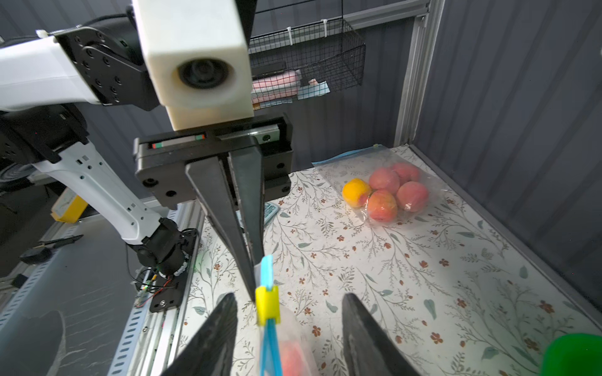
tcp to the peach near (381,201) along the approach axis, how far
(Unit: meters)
About 0.361 meters, forward only.

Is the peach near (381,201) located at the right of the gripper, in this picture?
yes

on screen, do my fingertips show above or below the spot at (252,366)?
The fingertips appear above the spot at (252,366) in the photo.

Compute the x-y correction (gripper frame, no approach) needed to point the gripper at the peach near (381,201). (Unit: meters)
Move the gripper 0.205 meters to the right and 0.164 meters down.

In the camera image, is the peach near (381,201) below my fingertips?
No.

